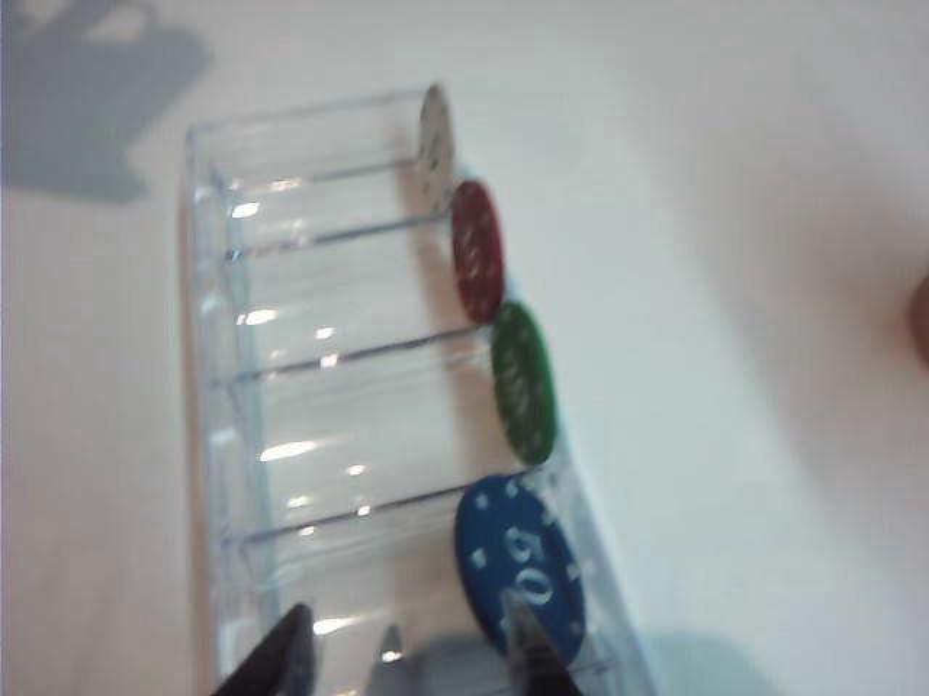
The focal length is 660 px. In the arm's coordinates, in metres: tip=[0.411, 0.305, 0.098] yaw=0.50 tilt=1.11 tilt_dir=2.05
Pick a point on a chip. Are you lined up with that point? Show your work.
Chip: pixel (518, 567)
Spot straight below the gripper: (420, 653)
Gap right in the picture: about 0.018 m
Gap up in the picture: about 0.011 m
Picture right, in the arm's axes = (cos(yaw), sin(yaw)) = (cos(0.50), sin(0.50)) = (0.878, 0.479)
Picture up, in the arm's axes = (-sin(yaw), cos(yaw)) = (-0.479, 0.878)
Move = gap right * picture right + gap up * picture up = 0.018 * (0.878, 0.479) + 0.011 * (-0.479, 0.878) = (0.011, 0.018) m
New position = tip + move = (0.411, 0.305) + (0.011, 0.018) = (0.422, 0.323) m
Distance to move = sqrt(0.011^2 + 0.018^2) = 0.021 m
Lined up (within 0.02 m)? 0.021 >= 0.02, so no
